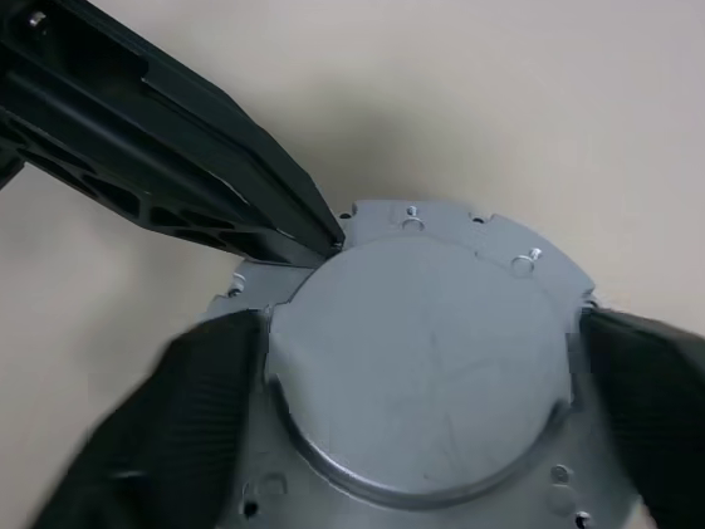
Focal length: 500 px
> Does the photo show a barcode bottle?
Nope.
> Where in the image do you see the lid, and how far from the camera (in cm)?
425,354, 8.7 cm
